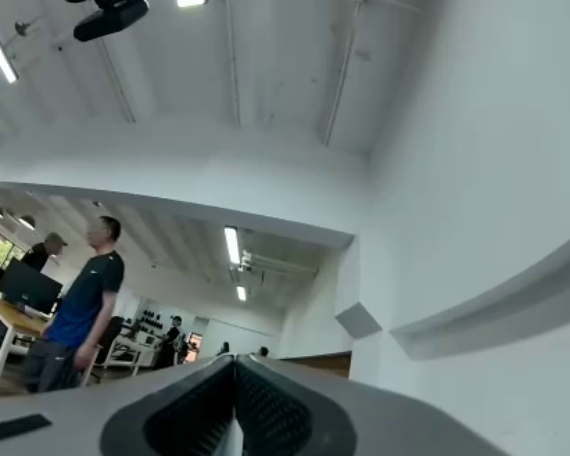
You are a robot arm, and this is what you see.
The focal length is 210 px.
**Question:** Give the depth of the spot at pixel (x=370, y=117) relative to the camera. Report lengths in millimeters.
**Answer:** Around 1764 millimeters.

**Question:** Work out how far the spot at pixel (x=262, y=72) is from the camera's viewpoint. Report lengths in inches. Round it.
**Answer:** That's 68 inches.

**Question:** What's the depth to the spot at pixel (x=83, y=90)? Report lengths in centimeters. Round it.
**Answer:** It's 184 centimeters away.

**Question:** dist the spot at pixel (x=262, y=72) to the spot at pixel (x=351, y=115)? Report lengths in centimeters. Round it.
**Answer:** Looks like 89 centimeters.

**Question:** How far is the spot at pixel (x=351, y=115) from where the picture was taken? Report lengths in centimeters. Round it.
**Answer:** Depth: 179 centimeters.

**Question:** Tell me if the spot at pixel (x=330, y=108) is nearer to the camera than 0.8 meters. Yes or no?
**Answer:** No

